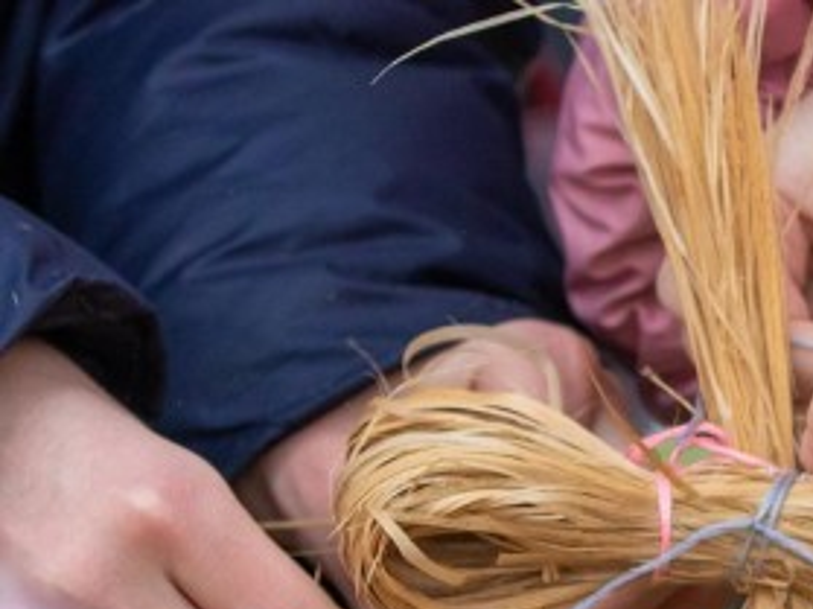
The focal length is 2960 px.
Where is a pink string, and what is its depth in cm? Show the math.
Location: (674, 461)
Endpoints: (657, 488), (721, 429)
Span in pixels = sqrt((721 - 657)**2 + (488 - 429)**2) = 87 px
Real span ~ 2.2 cm
Depth = focal length * real span / span in pixels = 2960 * 2.2 / 87 = 74.9 cm
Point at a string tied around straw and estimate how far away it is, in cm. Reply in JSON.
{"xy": [750, 552], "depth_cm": 70.8}
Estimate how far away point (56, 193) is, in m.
0.898
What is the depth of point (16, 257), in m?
0.736
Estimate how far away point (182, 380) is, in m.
0.825
